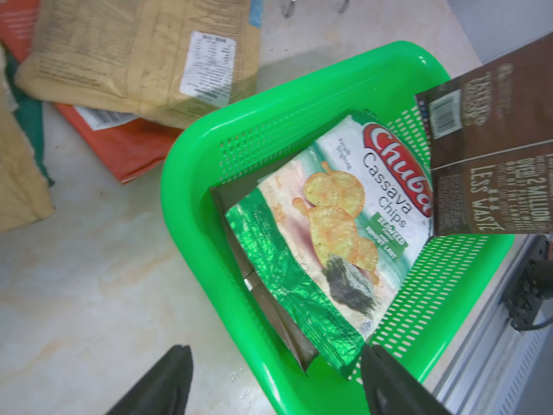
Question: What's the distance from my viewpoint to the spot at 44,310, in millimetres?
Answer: Around 181 millimetres.

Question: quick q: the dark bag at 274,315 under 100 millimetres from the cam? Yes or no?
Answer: No.

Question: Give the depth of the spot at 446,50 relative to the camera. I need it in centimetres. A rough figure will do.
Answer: Around 51 centimetres.

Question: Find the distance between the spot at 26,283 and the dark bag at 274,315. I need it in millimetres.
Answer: Around 211 millimetres.

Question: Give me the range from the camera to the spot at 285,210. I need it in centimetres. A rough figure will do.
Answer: Around 23 centimetres.

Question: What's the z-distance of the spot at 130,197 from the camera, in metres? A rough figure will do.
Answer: Around 0.22 metres.

